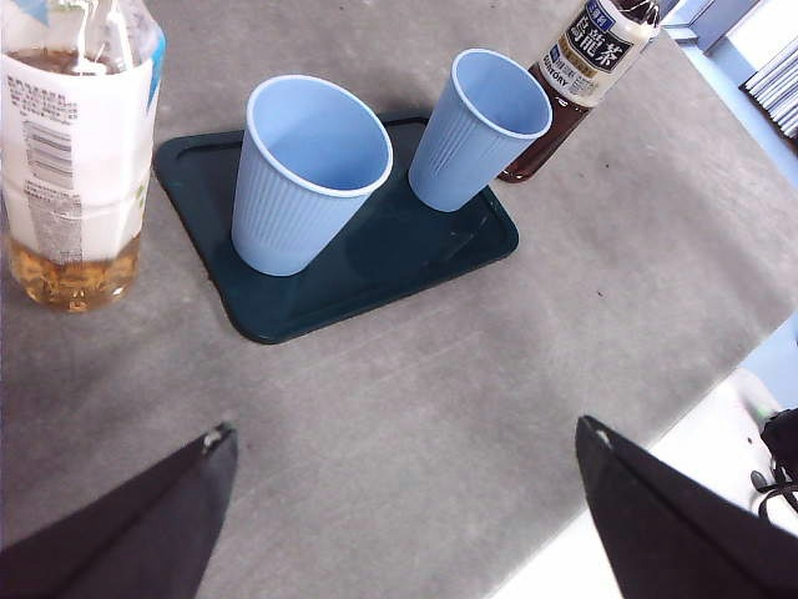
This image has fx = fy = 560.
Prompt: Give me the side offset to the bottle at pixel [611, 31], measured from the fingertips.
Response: That's 6 inches right.

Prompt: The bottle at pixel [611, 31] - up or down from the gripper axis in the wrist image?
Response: Up.

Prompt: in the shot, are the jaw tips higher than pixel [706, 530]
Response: Yes.

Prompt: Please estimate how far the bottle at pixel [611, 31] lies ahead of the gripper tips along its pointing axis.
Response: The bottle at pixel [611, 31] is 13 inches ahead.

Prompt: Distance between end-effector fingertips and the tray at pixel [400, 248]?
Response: Estimated at 13 inches.

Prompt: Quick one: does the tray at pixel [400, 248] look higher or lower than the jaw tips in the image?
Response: In the image, the tray at pixel [400, 248] appears higher than the jaw tips.

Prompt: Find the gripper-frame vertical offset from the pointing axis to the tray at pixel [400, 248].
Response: The gripper should go 2 inches down.

